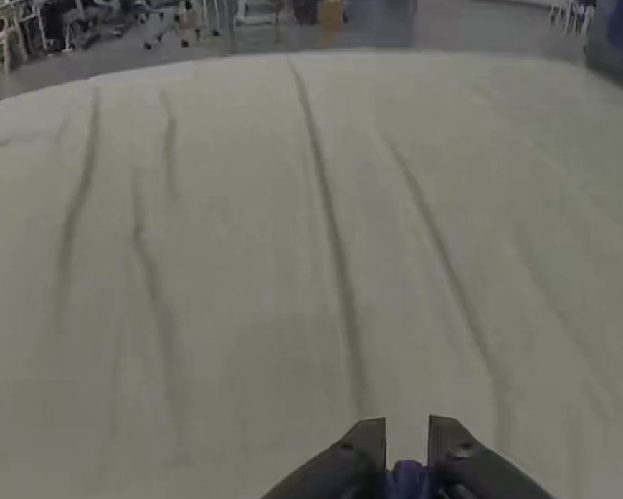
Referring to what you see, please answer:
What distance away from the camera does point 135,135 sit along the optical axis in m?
0.66

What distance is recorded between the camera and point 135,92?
82.2 centimetres

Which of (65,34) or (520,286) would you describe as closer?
(520,286)

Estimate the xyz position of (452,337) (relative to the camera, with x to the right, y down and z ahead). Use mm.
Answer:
(117, 76, 327)

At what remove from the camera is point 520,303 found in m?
0.35

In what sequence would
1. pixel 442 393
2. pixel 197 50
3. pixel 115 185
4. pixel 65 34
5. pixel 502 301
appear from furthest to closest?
1. pixel 65 34
2. pixel 197 50
3. pixel 115 185
4. pixel 502 301
5. pixel 442 393

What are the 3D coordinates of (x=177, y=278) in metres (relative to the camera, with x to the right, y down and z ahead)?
(-0.135, 0.029, 0.399)

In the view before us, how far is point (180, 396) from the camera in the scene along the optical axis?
0.30m

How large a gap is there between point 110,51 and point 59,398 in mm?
4076

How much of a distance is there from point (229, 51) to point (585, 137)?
2.98 meters

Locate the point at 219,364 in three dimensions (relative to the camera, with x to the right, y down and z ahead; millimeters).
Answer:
(-78, 93, 325)

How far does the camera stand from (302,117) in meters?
0.67

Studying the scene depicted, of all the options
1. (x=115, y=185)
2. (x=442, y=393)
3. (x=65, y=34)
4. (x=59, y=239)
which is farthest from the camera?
(x=65, y=34)

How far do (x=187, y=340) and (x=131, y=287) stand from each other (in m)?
0.10

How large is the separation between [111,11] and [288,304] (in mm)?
4680

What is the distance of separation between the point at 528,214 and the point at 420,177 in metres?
0.15

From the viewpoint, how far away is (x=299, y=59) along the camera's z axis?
37.21 inches

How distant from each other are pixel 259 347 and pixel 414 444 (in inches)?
5.78

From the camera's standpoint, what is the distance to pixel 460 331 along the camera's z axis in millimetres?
332

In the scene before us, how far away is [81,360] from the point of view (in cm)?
33.0

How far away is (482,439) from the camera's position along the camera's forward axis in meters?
0.26

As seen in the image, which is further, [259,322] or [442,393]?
[259,322]
